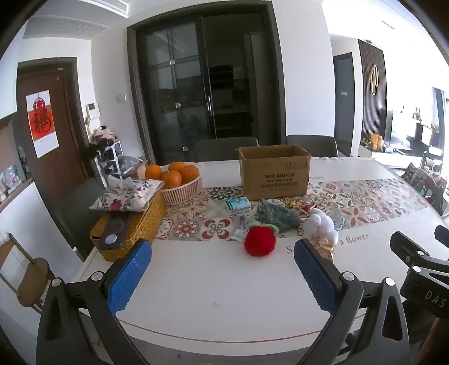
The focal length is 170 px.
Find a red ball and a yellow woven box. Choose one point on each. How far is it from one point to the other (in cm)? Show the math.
Red ball: at (259, 241), depth: about 37.4 cm
Yellow woven box: at (135, 227), depth: about 38.7 cm
Gap across the image: about 30.5 cm
Depth gap = 38.7 - 37.4 = 1.3 cm
Distance = sqrt(gap across the image^2 + depth gap^2) = sqrt(30.5^2 + 1.3^2) = 30.5 cm
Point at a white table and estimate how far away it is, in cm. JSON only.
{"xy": [213, 292], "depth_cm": 32.0}
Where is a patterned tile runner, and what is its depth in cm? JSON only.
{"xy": [365, 199], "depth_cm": 50.3}
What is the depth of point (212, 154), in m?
0.96
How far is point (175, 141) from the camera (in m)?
1.86
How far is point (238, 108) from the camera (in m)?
1.81
